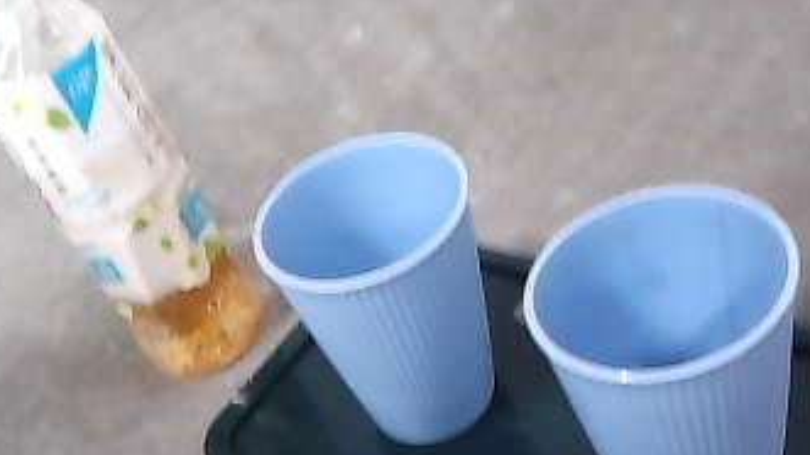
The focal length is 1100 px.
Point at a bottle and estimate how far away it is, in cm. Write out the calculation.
Location: (45, 72)
Endpoints: (43, 196), (158, 118)
Span in the image = sqrt((158 - 43)^2 + (196 - 118)^2) = 139 px
Real span: about 5.8 cm
Depth = focal length * real span / span in the image = 1100 * 5.8 / 139 = 45.9 cm
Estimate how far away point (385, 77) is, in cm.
66.8
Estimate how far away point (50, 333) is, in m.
0.599
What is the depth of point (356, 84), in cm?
67.2
